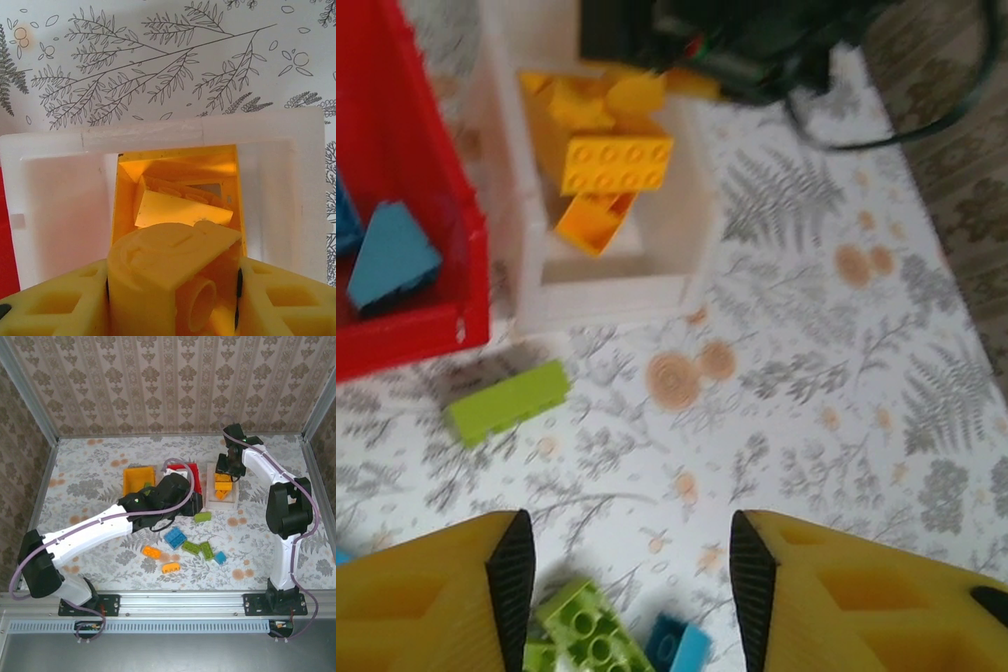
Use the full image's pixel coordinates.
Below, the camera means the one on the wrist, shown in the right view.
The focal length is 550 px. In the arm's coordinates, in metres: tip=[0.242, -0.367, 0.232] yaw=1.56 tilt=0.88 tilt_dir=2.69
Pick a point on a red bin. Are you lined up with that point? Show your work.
Red bin: pixel (337, 342)
Where the gripper would land if lowered straight down: (437, 527)
Gap right in the image ≈ -0.056 m
Gap up in the image ≈ 0.078 m
Image right, in the arm's axes = (cos(yaw), sin(yaw)) = (cos(1.56), sin(1.56)) = (0.011, 1.000)
Image up, in the arm's axes = (-sin(yaw), cos(yaw)) = (-1.000, 0.011)
Move = gap right · image right + gap up · image up = -0.056 · (0.011, 1.000) + 0.078 · (-1.000, 0.011) = (-0.079, -0.055) m
Target = tip + move = (0.242, -0.367) + (-0.079, -0.055) = (0.163, -0.422) m
Distance to move = √((-0.079)² + (-0.055)²) = 0.096 m
Lined up (within 0.02 m)? 0.096 ≥ 0.02, so no
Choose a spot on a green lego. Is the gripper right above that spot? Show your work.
Green lego: pixel (505, 402)
Where the gripper would land if lowered straight down: (437, 527)
Gap right in the image ≈ 0.023 m
Gap up in the image ≈ 0.060 m
Image right, in the arm's axes = (cos(yaw), sin(yaw)) = (cos(1.56), sin(1.56)) = (0.011, 1.000)
Image up, in the arm's axes = (-sin(yaw), cos(yaw)) = (-1.000, 0.011)
Move = gap right · image right + gap up · image up = 0.023 · (0.011, 1.000) + 0.060 · (-1.000, 0.011) = (-0.060, 0.024) m
Target = tip + move = (0.242, -0.367) + (-0.060, 0.024) = (0.182, -0.343) m
Distance to move = √((-0.060)² + 0.024²) = 0.065 m
Lined up (within 0.02 m)? 0.065 ≥ 0.02, so no
